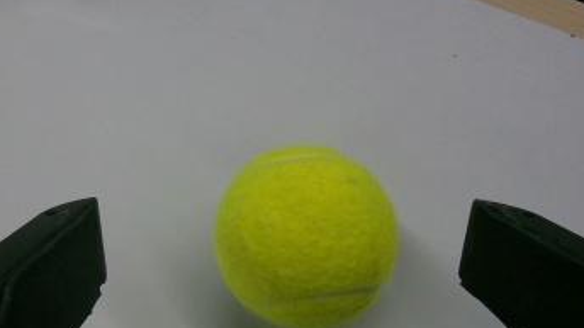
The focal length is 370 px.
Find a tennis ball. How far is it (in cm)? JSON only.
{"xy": [304, 233], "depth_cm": 10.6}
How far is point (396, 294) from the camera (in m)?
0.159
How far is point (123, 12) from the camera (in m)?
0.268
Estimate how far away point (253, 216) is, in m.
0.112
